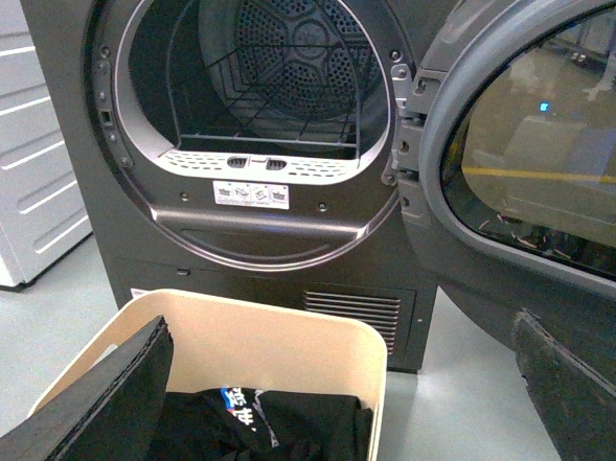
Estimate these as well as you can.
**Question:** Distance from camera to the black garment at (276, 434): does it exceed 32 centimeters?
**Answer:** yes

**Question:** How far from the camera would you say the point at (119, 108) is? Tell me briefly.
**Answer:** The point at (119, 108) is at a depth of 58.1 centimeters.

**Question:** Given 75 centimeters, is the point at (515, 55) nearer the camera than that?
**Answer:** yes

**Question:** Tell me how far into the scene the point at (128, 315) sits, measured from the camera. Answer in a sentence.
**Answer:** Looking through the camera, the point at (128, 315) is about 56.6 centimeters away.

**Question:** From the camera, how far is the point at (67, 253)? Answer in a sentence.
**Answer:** In camera coordinates, the point at (67, 253) has a depth of 103.4 centimeters.

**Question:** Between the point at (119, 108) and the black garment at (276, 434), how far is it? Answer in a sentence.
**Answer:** Taking depth into account, the black garment at (276, 434) and the point at (119, 108) are 51.2 centimeters apart.

